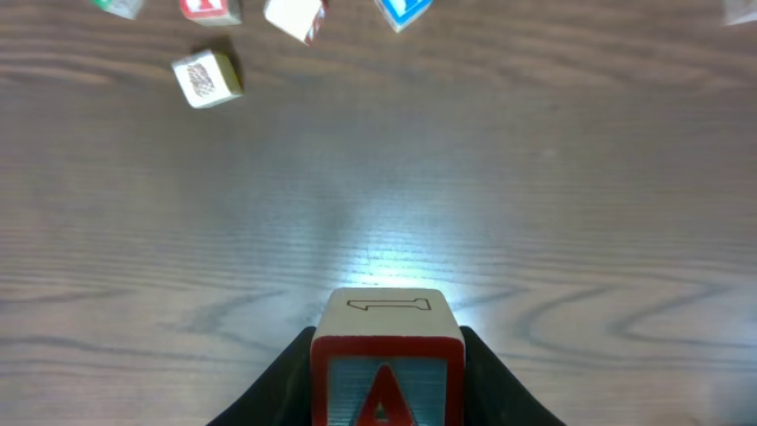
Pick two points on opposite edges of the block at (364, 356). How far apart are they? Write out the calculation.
Physical span ≈ 2.9 cm
Opposite edges: (310, 356), (464, 356)
Span in the image = 464 - 310 = 154 px
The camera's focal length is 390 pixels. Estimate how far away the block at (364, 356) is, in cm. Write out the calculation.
Depth = focal length · physical span / span in the image = 390 · 2.9 / 154 = 7.3 cm
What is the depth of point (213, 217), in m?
0.33
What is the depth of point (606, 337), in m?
0.37
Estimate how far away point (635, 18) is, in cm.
29.1
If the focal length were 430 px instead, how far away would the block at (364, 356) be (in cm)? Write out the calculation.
Depth = focal length · physical span / span in the image = 430 · 2.9 / 154 = 8.1 cm
